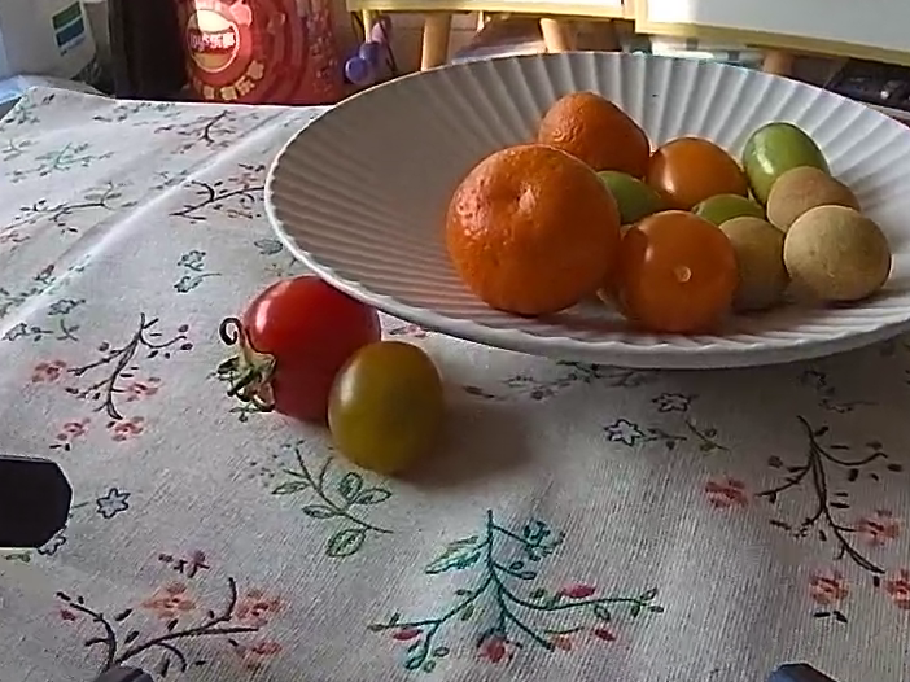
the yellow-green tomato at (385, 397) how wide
2.6 centimeters.
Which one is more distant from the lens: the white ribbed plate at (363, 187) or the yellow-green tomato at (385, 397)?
The white ribbed plate.
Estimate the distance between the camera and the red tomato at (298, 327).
22.8 centimeters.
